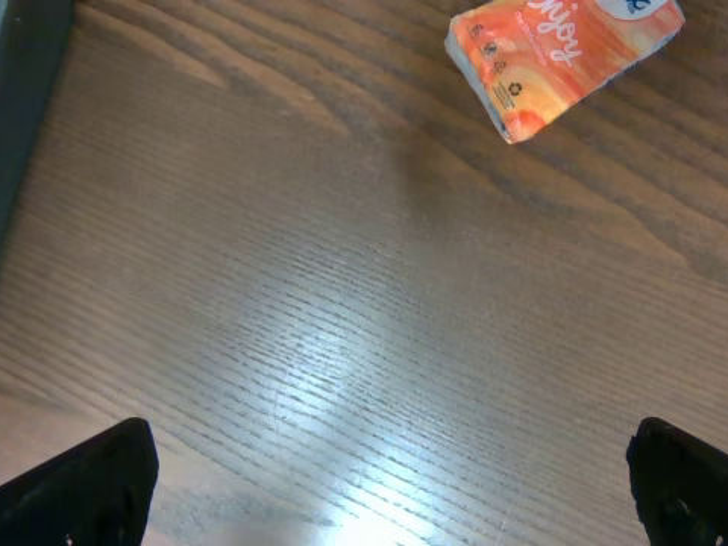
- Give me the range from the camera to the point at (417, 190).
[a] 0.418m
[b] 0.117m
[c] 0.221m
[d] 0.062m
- [c] 0.221m
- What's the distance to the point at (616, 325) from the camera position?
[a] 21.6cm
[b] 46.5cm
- [a] 21.6cm
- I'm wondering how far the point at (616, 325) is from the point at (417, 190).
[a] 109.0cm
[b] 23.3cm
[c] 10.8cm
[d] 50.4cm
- [c] 10.8cm
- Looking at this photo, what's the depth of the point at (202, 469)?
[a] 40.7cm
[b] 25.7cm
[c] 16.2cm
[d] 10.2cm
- [b] 25.7cm
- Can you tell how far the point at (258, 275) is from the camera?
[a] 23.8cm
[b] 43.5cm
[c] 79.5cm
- [a] 23.8cm
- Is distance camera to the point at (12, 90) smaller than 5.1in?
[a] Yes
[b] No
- [b] No
